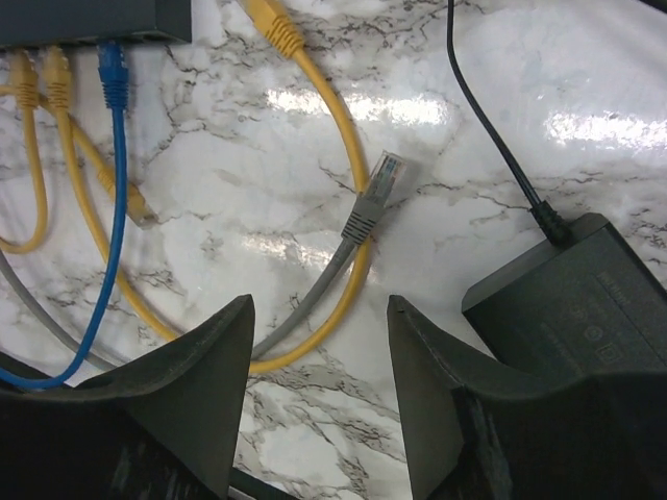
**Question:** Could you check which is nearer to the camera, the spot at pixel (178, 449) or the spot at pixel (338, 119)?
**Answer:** The spot at pixel (178, 449)

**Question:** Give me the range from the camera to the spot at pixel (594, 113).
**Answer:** Around 154 mm

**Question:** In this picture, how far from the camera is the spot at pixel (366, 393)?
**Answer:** Around 214 mm

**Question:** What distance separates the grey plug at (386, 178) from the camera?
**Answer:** Around 175 mm

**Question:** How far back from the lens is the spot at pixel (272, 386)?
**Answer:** Around 236 mm

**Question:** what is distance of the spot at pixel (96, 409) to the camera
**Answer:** Around 52 mm

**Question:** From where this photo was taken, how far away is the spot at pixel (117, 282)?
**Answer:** Around 260 mm

